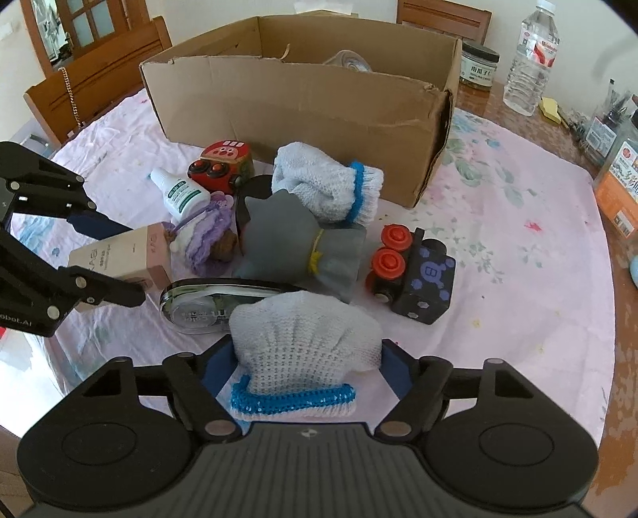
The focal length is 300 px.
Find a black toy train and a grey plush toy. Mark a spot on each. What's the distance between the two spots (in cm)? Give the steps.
Black toy train: at (410, 275), depth ~ 15.7 cm
Grey plush toy: at (284, 243), depth ~ 15.7 cm
Gap across the image ~ 7.1 cm
Depth gap = 15.7 - 15.7 = 0.0 cm
Total distance = sqrt(gap across the image**2 + depth gap**2) = sqrt(7.1**2 + 0.0**2) = 7.1 cm
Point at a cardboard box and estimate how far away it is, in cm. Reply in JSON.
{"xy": [224, 83], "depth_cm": 19.2}
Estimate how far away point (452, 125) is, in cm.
29.5
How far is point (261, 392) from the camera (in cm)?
11.5
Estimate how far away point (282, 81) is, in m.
0.172
